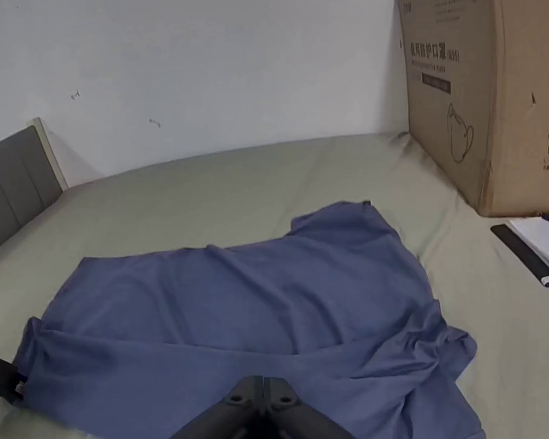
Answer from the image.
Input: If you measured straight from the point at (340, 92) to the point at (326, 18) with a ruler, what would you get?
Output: 25.8 cm.
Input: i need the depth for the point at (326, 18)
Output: 86.7 cm.
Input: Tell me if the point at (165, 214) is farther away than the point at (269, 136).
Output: No.
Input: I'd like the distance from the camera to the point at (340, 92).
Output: 98.7 cm.
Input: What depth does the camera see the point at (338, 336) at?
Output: 32.3 cm.
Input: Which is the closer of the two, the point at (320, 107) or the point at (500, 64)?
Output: The point at (500, 64).
